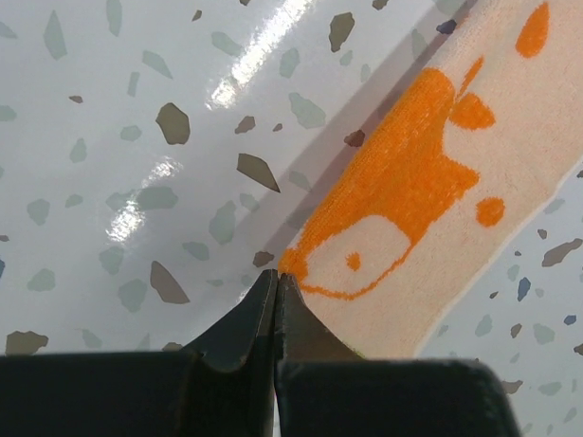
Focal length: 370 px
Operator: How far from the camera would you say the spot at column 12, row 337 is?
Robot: 0.181 metres.
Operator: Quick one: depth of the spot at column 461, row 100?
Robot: 0.184 metres.
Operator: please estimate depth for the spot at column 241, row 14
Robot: 0.167 metres.
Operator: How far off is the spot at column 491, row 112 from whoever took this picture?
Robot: 0.191 metres.
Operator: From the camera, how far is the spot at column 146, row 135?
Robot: 0.171 metres.
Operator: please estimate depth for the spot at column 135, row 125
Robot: 0.169 metres.
